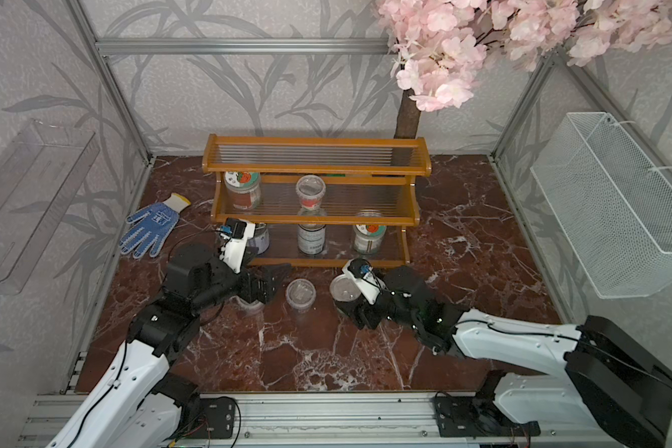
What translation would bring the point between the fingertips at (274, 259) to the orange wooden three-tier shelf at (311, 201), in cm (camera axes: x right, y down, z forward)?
7.6, -11.0, 12.8
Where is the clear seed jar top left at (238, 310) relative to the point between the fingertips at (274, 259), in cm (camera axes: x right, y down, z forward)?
-10.0, 15.4, 15.4
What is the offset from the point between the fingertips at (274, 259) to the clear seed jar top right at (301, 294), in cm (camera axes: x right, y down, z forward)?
5.3, 10.5, 12.0
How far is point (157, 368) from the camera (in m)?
0.509
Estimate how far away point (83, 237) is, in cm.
94.5
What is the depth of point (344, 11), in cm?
92.3
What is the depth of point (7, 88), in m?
0.709
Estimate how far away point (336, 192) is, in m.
0.860
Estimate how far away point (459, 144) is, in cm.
126.2
